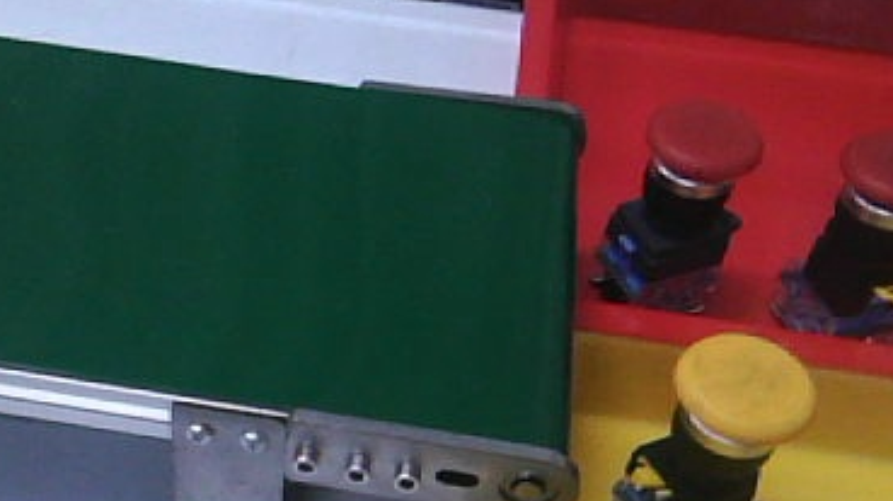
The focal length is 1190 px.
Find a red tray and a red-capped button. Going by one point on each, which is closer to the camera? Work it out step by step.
Red tray: at (828, 52), depth ≈ 55.6 cm
Red-capped button: at (700, 139), depth ≈ 39.4 cm
Depths: 39.4 < 55.6
Closer: red-capped button
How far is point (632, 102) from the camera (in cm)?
53.1
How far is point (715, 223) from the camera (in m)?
0.418
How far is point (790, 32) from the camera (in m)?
0.554
